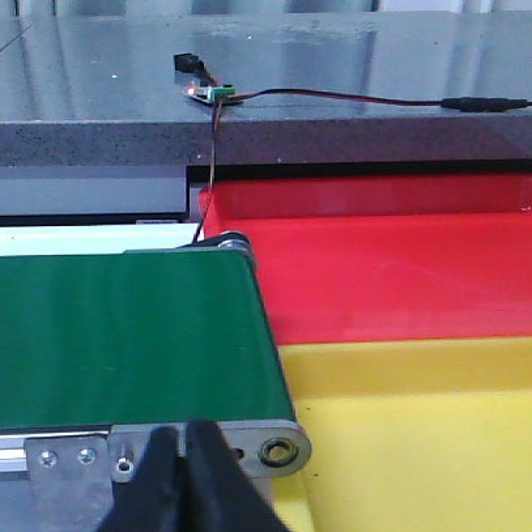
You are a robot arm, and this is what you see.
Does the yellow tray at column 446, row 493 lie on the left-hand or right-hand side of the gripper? Right
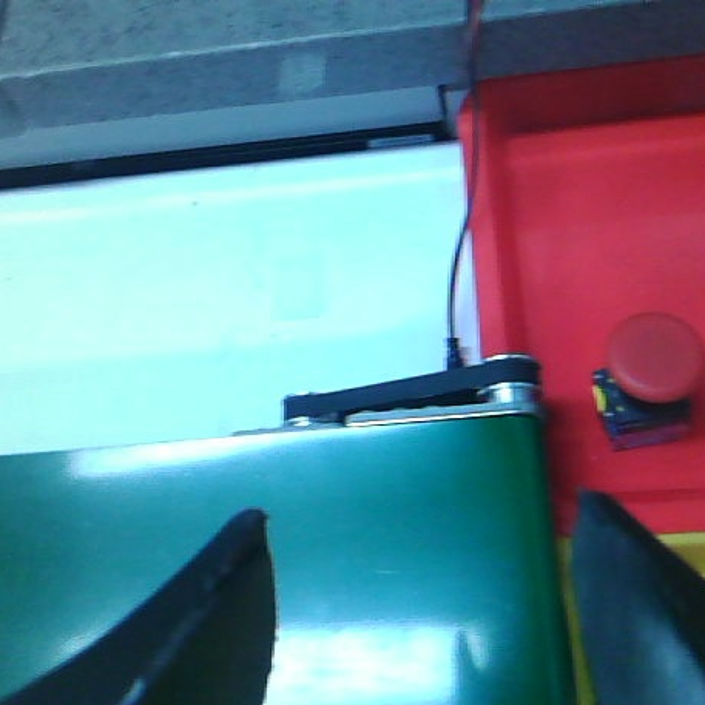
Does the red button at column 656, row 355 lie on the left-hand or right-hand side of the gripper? Right
